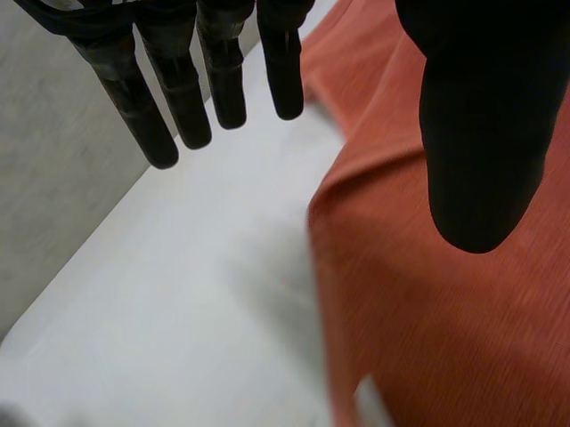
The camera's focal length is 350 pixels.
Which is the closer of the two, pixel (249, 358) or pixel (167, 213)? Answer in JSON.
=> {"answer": "pixel (249, 358)"}
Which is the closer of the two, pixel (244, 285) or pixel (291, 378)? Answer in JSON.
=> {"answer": "pixel (291, 378)"}
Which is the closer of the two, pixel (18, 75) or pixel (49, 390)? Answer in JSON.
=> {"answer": "pixel (49, 390)"}
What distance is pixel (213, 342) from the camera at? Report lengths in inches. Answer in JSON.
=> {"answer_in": 13.3}
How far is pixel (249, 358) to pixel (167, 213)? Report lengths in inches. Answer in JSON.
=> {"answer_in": 11.4}
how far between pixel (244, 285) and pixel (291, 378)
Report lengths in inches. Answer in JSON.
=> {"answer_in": 4.4}
